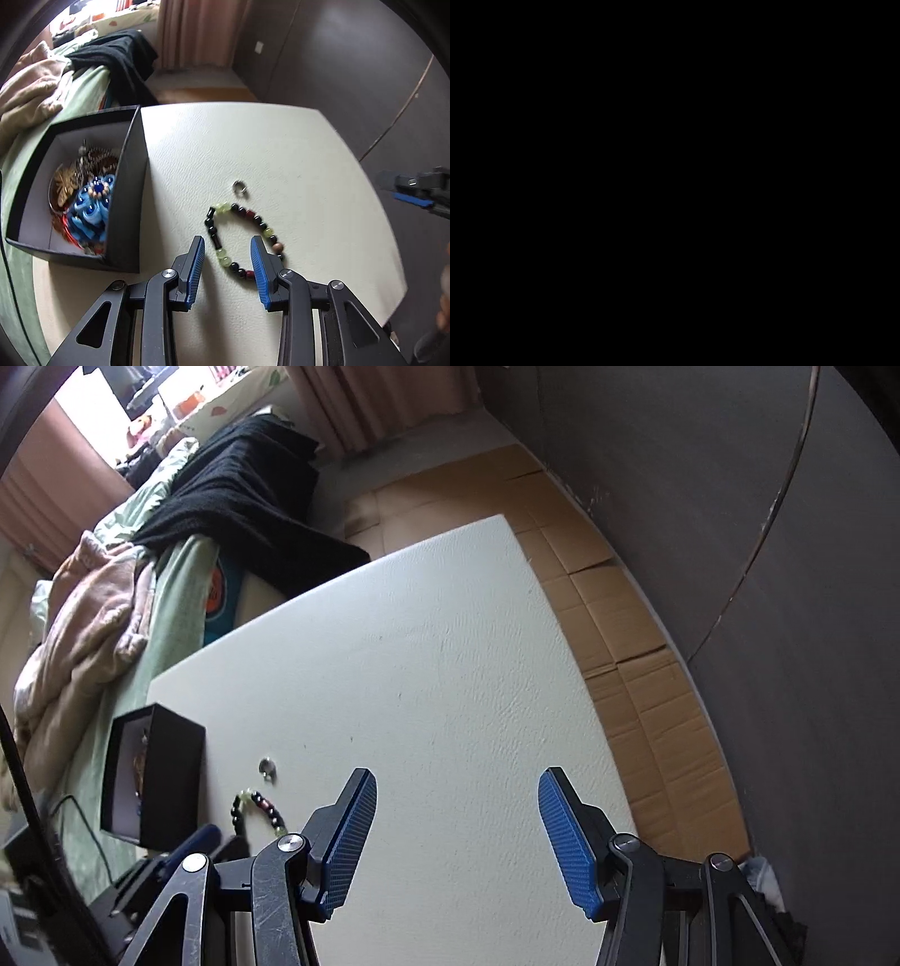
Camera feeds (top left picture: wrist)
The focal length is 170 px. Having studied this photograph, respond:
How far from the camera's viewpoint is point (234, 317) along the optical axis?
102mm

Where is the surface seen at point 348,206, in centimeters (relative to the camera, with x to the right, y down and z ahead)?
(14.7, 1.3, 17.0)

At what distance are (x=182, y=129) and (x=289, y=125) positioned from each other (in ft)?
0.49

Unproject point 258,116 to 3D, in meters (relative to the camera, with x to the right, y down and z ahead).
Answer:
(0.044, -0.110, 0.221)

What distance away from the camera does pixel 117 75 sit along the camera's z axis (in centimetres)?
37.6

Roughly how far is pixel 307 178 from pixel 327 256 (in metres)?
0.09

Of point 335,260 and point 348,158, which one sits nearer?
point 335,260

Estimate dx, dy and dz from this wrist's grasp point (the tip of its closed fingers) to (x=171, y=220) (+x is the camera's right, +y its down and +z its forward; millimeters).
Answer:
(-43, -15, 2)

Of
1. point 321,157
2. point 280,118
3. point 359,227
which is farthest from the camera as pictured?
point 280,118

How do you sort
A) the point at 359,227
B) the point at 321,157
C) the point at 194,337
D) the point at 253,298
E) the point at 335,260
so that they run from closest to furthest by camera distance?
1. the point at 194,337
2. the point at 253,298
3. the point at 335,260
4. the point at 359,227
5. the point at 321,157

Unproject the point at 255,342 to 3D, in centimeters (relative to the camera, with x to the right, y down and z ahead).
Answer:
(2.2, 10.9, 9.3)

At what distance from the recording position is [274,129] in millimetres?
212

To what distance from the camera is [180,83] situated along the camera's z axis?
3.456ft

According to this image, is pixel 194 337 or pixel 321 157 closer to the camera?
pixel 194 337

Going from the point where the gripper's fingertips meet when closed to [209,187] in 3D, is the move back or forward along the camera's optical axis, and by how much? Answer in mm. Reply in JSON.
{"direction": "forward", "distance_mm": 23}

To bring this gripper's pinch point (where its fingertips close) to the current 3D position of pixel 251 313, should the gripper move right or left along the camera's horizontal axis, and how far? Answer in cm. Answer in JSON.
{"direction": "right", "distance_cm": 1.9}

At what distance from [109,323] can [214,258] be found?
0.09 meters

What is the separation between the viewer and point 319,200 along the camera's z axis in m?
0.17

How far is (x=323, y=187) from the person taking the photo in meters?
0.18

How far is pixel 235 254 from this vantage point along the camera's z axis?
0.418 feet

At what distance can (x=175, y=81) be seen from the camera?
41.81 inches

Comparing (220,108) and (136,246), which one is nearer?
(136,246)

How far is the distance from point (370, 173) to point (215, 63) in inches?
56.36

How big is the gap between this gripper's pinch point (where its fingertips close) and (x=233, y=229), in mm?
12

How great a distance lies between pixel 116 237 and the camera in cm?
7.3

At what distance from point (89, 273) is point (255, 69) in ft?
4.38

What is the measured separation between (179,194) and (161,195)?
1.6 cm
